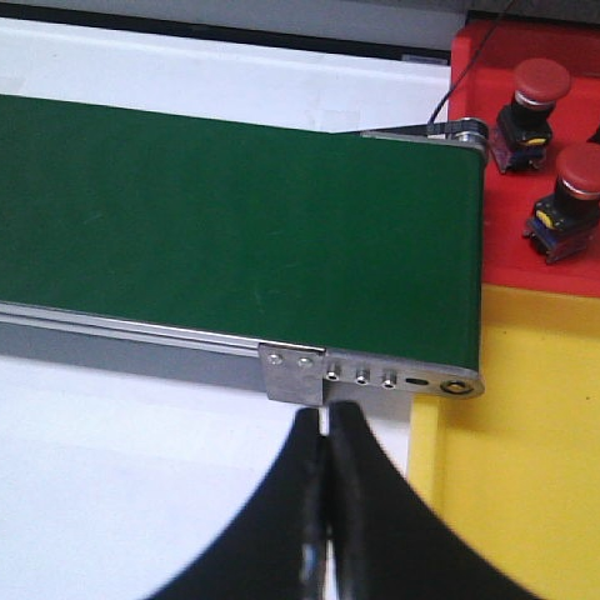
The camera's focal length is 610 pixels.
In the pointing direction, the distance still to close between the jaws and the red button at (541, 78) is 324 mm.
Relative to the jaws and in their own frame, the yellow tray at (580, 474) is 137 mm to the right, 144 mm down and 184 mm forward.
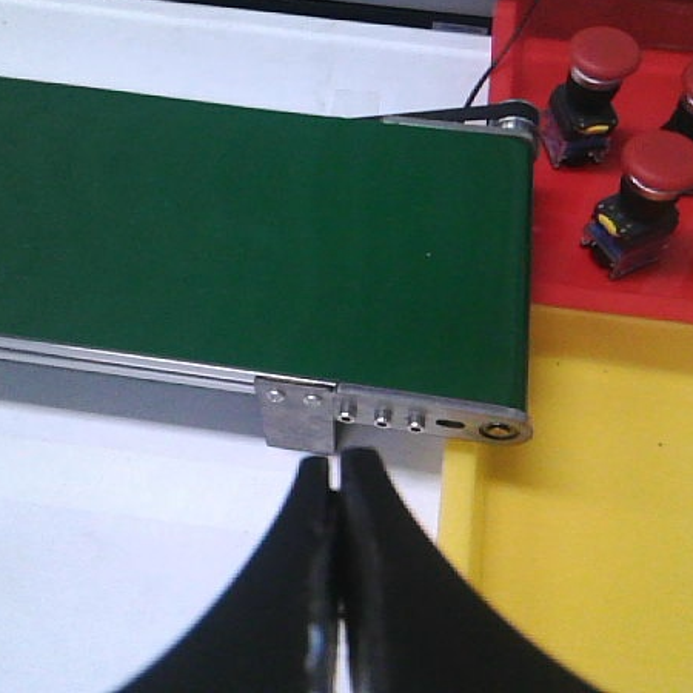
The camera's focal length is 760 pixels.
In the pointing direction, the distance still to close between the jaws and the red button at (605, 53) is 322 mm.
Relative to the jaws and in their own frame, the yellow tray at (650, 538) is 137 mm to the right, 144 mm down and 184 mm forward.
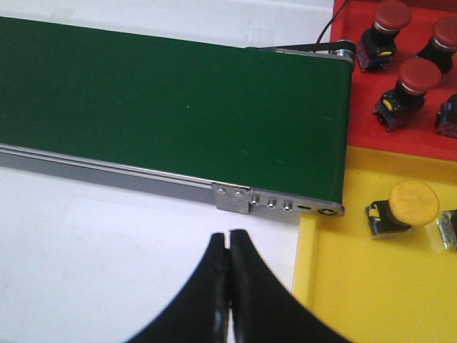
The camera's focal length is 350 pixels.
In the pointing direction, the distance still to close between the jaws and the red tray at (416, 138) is 274 mm.
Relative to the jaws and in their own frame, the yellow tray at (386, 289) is 143 mm to the right, 152 mm down and 168 mm forward.
